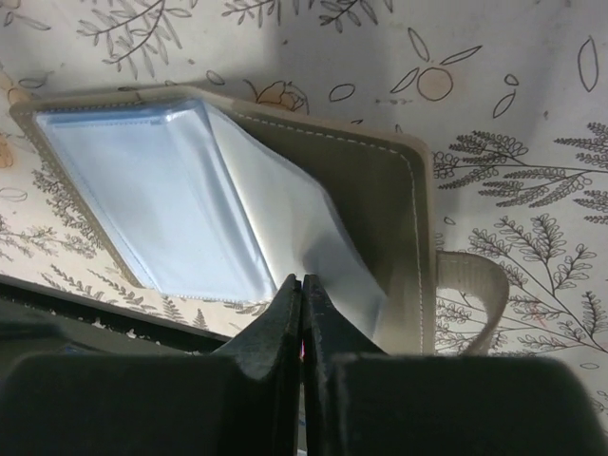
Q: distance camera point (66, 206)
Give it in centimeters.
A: Approximately 20 centimeters.
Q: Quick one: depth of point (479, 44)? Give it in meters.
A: It's roughly 0.10 meters from the lens.
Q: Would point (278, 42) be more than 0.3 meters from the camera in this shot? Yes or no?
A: No
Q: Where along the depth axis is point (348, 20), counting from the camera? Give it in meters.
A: Somewhere near 0.10 meters.
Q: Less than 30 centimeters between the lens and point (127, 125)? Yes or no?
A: Yes
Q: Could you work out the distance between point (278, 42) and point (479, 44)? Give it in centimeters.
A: About 5 centimeters apart.
